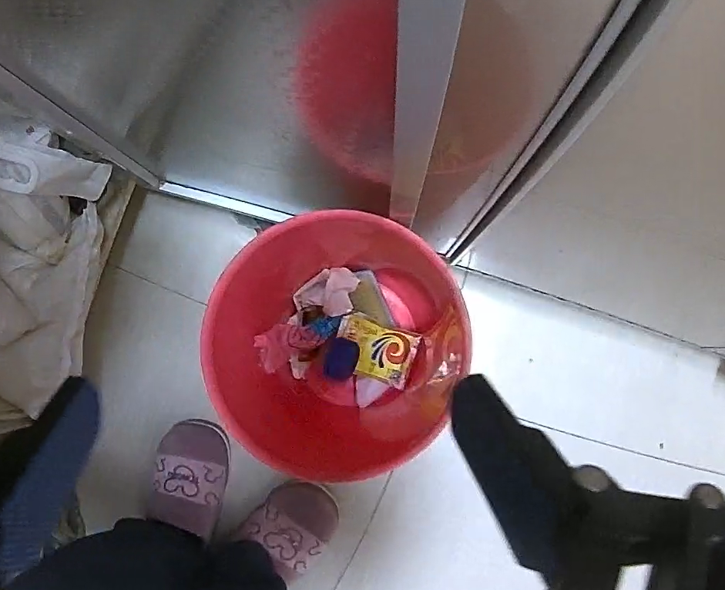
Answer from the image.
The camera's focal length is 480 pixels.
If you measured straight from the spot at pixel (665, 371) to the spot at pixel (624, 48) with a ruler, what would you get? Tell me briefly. roughly 63.8 cm
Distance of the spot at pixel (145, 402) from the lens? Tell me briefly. I'd say 56.1 cm.
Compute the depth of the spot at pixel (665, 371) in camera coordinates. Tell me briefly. Looks like 59.5 cm.
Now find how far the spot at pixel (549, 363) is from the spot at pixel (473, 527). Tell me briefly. I get 23.4 cm.
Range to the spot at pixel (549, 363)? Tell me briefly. Around 60.0 cm.
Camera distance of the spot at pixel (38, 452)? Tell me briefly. Close to 7.5 cm.
